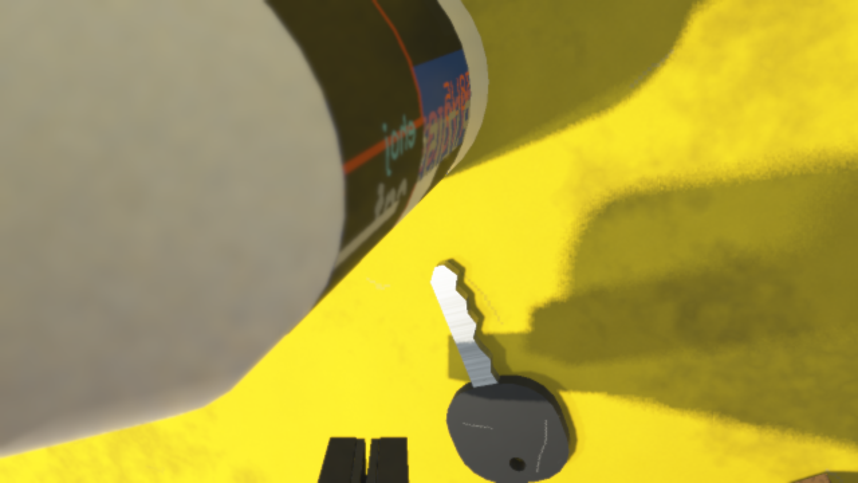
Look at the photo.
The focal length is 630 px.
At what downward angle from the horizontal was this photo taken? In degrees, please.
63
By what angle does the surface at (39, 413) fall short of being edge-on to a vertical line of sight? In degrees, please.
25
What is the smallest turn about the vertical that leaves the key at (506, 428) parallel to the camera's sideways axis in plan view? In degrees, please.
68
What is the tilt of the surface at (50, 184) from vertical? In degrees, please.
25
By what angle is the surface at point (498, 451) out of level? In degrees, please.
0
